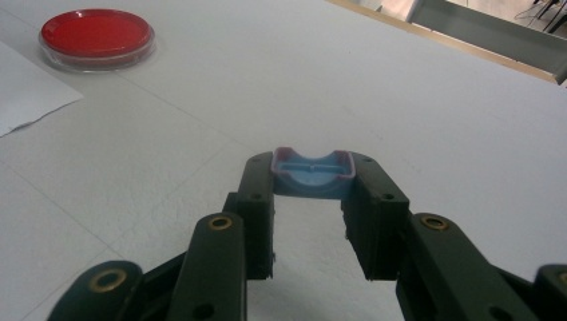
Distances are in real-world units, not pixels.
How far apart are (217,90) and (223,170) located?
0.080m

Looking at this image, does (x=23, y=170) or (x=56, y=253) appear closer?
(x=56, y=253)

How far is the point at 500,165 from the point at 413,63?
14.3 cm

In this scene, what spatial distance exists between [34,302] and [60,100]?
5.12 inches

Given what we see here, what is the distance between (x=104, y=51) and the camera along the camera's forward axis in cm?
20.7

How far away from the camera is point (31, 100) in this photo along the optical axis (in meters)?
0.184

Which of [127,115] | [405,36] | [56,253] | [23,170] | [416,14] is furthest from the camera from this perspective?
[416,14]

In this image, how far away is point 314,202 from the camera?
0.166 metres

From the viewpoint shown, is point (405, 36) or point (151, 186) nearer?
point (151, 186)

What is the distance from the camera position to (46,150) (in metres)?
0.161

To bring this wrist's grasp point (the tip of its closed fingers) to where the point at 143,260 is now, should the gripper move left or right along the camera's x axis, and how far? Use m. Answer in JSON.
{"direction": "left", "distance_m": 0.071}

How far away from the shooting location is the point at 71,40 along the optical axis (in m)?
0.216

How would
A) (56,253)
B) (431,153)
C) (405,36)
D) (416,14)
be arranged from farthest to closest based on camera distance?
(416,14) → (405,36) → (431,153) → (56,253)

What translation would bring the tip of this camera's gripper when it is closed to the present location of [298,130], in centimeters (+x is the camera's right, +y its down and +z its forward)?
(0.2, -2.8, 9.4)

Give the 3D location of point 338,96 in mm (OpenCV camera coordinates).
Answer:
(47, -53, 243)

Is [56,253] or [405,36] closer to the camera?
[56,253]

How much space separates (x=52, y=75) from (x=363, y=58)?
0.266 metres

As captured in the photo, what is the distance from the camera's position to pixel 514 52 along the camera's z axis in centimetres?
130.5

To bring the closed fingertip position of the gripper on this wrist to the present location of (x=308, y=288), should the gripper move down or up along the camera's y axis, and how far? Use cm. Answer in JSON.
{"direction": "down", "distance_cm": 5.2}

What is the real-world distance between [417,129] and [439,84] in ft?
0.295

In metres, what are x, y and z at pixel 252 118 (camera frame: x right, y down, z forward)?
(-0.022, -0.030, 0.207)

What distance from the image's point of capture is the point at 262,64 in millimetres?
258

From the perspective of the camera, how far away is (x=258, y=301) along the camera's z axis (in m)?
0.125

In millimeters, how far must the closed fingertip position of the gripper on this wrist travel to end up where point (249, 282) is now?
57

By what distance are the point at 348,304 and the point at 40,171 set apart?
0.169m

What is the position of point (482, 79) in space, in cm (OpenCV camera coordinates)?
(21.6, -8.8, 31.4)

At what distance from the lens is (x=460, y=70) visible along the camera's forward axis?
1.052ft
